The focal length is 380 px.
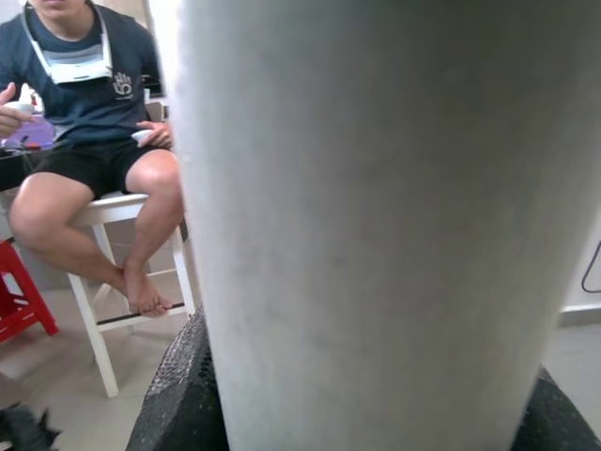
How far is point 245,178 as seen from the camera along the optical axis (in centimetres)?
4.9

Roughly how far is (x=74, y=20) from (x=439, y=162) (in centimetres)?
123.9

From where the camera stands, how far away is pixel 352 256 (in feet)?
0.16

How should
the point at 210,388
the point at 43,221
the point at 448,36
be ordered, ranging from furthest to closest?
the point at 43,221 → the point at 210,388 → the point at 448,36

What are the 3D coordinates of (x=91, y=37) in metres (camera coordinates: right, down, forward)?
(-0.582, -0.512, 1.037)

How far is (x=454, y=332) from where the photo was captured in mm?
52

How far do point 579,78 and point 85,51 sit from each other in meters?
1.27

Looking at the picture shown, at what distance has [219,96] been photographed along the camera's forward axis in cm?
4.6

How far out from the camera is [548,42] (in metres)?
0.04

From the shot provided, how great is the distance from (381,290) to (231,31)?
37 millimetres

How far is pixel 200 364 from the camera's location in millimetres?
67

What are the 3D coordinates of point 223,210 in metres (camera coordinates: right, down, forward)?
(-0.011, -0.002, 0.052)

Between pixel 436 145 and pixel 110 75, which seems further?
pixel 110 75

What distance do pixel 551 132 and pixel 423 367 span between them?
35 millimetres

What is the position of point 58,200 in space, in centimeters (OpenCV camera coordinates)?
(-63.9, -5.9, 98.8)

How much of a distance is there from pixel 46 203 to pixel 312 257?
1132mm

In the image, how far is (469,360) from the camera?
0.05 meters

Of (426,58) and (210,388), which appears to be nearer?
(426,58)

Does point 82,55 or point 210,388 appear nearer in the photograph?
point 210,388

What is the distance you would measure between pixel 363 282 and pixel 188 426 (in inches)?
1.48

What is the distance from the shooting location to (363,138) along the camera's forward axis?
1.71 inches

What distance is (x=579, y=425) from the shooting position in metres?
0.06

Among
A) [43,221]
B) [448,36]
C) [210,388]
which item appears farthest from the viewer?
[43,221]
